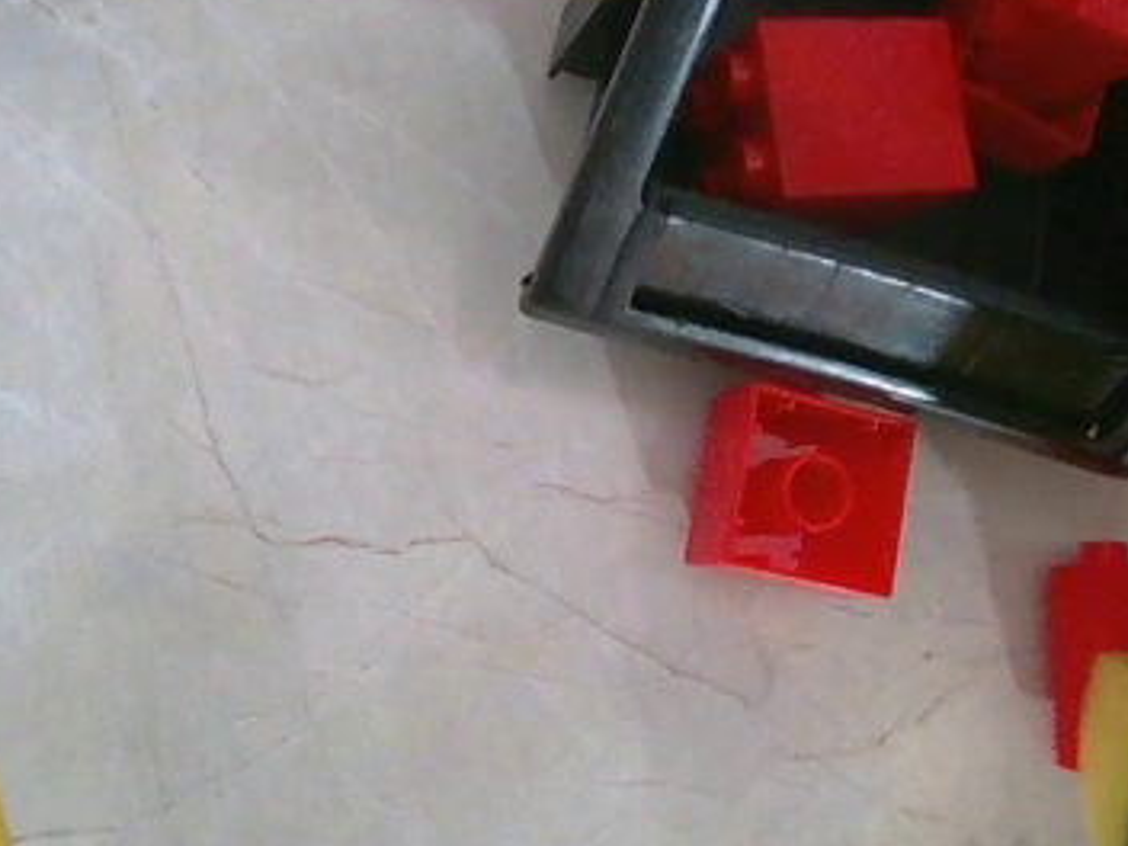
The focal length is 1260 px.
Operator: Could a parallel gripper set to 4 inches close around the red lego at [802, 472]?
Robot: yes
